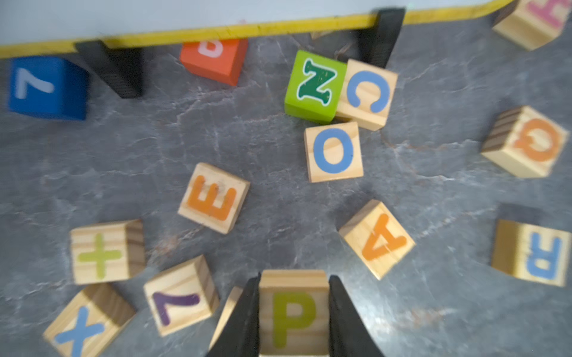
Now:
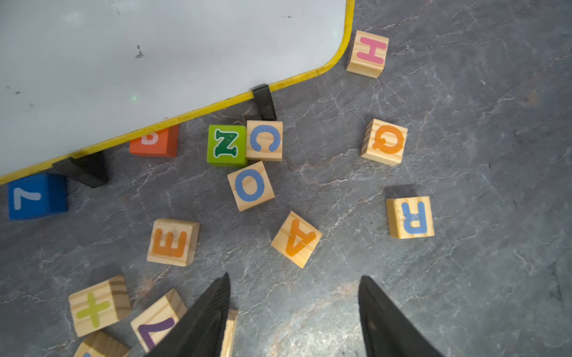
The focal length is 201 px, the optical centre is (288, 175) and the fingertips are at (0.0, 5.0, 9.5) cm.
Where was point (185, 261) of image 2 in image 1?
[228, 227]
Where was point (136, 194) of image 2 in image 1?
[176, 122]
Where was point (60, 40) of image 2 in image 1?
out of view
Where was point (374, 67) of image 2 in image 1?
[544, 30]
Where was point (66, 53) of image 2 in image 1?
out of view
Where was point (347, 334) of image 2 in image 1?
out of view
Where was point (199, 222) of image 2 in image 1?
[250, 181]
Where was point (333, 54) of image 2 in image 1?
out of view
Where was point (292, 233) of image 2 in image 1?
[376, 230]
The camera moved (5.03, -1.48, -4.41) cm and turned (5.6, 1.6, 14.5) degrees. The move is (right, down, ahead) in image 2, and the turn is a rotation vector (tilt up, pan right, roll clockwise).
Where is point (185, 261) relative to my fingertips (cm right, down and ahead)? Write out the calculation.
In image 1: (228, 227)
Lens distortion: small
With the camera's turn undone = (228, 227) rotated by (-5.6, -1.6, -14.5) degrees = (238, 264)
Parallax in x = 238 - 185 = 53 px
Pixels from centre = 238 - 288 = -50 px
Depth = (focal length × move right - pixels from centre × move ahead) / parallax = (201 × 5.03 - (-50) × (-4.41)) / 53 = (1011.03 - 220.5) / 53 = 790.53 / 53 = 14.9 cm
Right of the camera ≈ -7.6 cm
Down from the camera ≈ 5.9 cm
Offset = (right, down, depth) - fingertips = (-7.6, 5.9, 14.9) - (0.0, 5.0, 9.5) = (-7.6, 0.9, 5.4) cm
Would the fingertips close on that exact spot? no
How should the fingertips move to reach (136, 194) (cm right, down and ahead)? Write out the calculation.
In image 1: (176, 122)
Lens distortion: small
With the camera's turn undone = (176, 122) rotated by (-5.6, -1.6, -14.5) degrees = (163, 172)
Parallax in x = 163 - 136 = 27 px
Pixels from centre = 163 - 288 = -125 px
Depth = (focal length × move right - pixels from centre × move ahead) / parallax = (201 × 5.03 - (-125) × (-4.41)) / 27 = (1011.03 - 551.25) / 27 = 459.78 / 27 = 17.0 cm
Right of the camera ≈ -12.8 cm
Down from the camera ≈ 1.4 cm
Offset = (right, down, depth) - fingertips = (-12.8, 1.4, 17.0) - (0.0, 5.0, 9.5) = (-12.8, -3.6, 7.5) cm
Would the fingertips close on that exact spot? no
